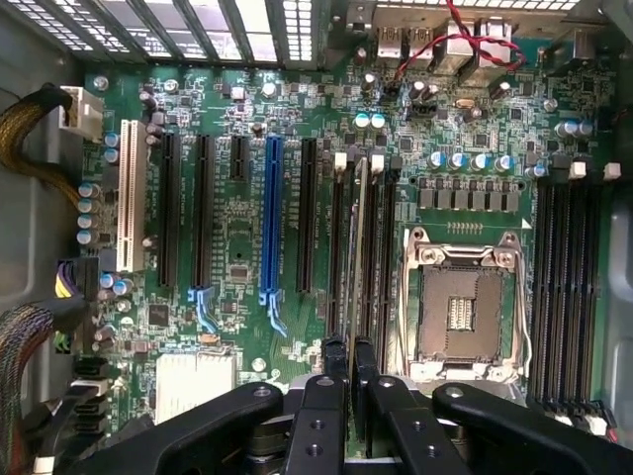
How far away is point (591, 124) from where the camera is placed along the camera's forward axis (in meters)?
0.236

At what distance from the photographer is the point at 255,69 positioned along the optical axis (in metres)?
0.233

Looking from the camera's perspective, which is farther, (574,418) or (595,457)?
(574,418)

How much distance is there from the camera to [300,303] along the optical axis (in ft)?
0.774

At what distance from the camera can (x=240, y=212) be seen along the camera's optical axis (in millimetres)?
234

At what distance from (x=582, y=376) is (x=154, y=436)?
0.253 m

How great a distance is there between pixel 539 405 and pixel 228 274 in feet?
0.665

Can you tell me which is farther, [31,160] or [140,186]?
[140,186]

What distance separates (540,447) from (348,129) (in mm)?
191

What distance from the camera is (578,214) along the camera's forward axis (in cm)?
23.3

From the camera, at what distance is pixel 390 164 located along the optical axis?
0.220m

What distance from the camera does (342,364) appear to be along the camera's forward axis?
13.3cm

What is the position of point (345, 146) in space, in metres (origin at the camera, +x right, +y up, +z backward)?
(0.018, 0.057, -0.234)

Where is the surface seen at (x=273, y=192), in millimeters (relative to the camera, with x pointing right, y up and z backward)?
(-24, 28, -224)

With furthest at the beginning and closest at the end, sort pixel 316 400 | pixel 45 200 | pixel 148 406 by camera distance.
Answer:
pixel 148 406 > pixel 45 200 > pixel 316 400

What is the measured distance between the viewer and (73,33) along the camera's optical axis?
19.8 cm

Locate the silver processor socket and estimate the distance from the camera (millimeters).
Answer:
(465,307), 236 millimeters

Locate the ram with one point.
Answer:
(357, 247)
